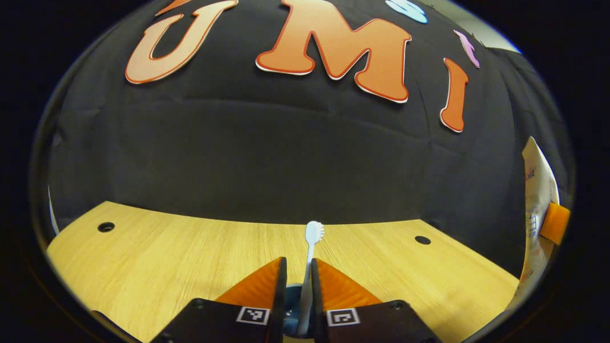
Farther one, the surface at (442, 179) or the surface at (361, 88)? Reply in plain English. -> The surface at (442, 179), by depth.
What's the range from the camera to the surface at (170, 98)? Roughly is fine. Reply in plain English. -> The surface at (170, 98) sits about 12 inches away.
Between the surface at (404, 157) and the surface at (276, 265), what's the distance? Roughly is fine. Reply in plain English. -> Around 19 inches, point to point.
Looking at this photo, what's the depth of the surface at (404, 157)? Roughly is fine. Reply in plain English. -> 19 inches or so.
Given the surface at (316, 290) and the surface at (276, 265), return the one farther from the camera. Reply in plain English. -> I'd go with the surface at (276, 265).
I'd like to know the distance between the surface at (442, 179) and the surface at (170, 98). Roughly is fine. Reply in plain English. -> 36 inches or so.
